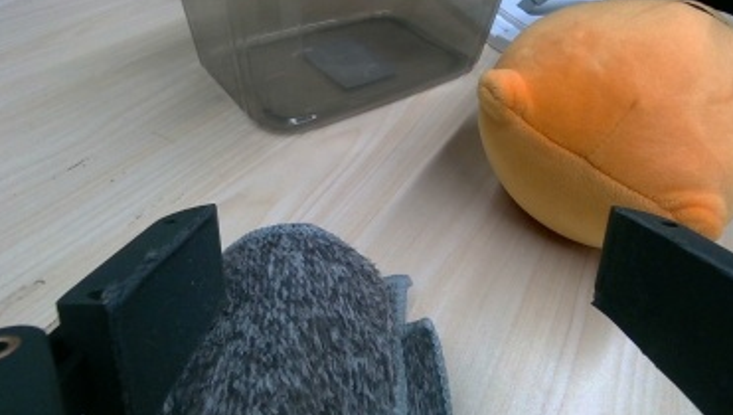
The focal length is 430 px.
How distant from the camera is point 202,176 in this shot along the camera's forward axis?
0.24m

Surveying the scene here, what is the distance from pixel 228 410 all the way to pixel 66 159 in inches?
7.92

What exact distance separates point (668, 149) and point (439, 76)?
0.19 meters

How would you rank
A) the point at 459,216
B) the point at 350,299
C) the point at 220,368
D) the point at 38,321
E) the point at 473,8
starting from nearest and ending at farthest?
1. the point at 220,368
2. the point at 350,299
3. the point at 38,321
4. the point at 459,216
5. the point at 473,8

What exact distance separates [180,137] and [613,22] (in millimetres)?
237

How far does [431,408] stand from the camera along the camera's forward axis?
14.8 cm

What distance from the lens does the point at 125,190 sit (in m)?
0.23

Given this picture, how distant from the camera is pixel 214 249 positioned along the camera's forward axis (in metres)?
0.09

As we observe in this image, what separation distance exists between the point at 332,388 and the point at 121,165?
186 millimetres

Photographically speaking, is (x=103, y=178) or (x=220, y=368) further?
(x=103, y=178)

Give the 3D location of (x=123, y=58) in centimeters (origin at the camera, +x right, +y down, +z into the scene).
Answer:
(-18.4, -11.3, 32.2)

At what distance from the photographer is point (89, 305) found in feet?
0.19

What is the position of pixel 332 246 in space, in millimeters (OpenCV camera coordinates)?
(-12, 14, 157)

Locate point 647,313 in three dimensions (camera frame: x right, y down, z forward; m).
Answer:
(0.049, 0.018, 0.074)

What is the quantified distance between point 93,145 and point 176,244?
0.726 feet

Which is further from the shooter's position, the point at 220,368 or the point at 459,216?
the point at 459,216

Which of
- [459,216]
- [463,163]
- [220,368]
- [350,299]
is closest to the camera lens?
[220,368]

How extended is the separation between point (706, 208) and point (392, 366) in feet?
0.42

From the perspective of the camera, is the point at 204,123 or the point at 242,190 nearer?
the point at 242,190

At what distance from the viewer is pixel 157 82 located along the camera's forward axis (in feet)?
0.99

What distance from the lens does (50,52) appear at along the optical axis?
0.32 meters

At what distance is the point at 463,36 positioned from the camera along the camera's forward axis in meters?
0.30

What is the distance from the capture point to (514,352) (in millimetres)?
181
